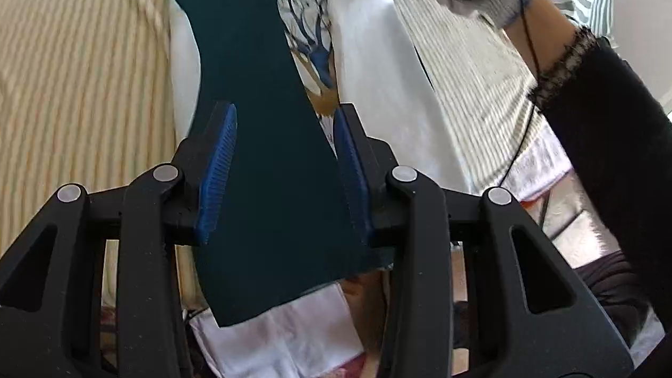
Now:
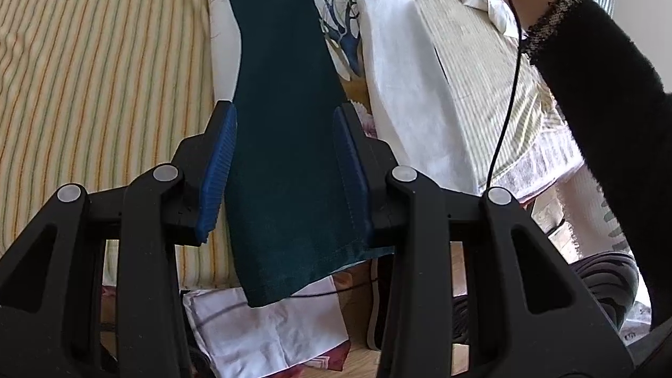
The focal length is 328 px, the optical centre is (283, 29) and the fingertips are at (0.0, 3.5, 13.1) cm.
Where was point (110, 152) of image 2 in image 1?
[80, 178]
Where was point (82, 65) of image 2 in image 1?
[53, 96]
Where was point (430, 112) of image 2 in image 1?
[412, 120]
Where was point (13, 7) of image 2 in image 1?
out of view
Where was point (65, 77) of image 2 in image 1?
[37, 110]
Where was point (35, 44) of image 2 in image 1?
[11, 80]
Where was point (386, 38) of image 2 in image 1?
[361, 46]
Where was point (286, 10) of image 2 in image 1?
[250, 28]
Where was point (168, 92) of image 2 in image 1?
[133, 119]
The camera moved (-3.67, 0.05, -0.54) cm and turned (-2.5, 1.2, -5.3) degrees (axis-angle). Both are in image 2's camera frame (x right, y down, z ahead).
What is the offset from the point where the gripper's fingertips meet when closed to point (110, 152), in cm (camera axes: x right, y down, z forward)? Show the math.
Same point in image 1: (80, 178)
Lens distortion: too large to triangulate
Depth by eye ≈ 17.2 cm
Right of the camera ≈ -10.7 cm
Down from the camera ≈ 7.6 cm
From the fingertips = (right, down, depth) - fingertips = (-10.7, 7.6, 17.2) - (0.0, 3.5, 13.1) = (-10.7, 4.1, 4.1) cm
Between the fingers? no
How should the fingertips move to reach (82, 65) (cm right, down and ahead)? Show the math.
Same point in image 1: (53, 96)
Lens distortion: too large to triangulate
Depth by eye ≈ 19.9 cm
Right of the camera ≈ -14.1 cm
Down from the camera ≈ 2.5 cm
From the fingertips = (right, down, depth) - fingertips = (-14.1, 2.5, 19.9) - (0.0, 3.5, 13.1) = (-14.1, -1.0, 6.8) cm
Between the fingers? no
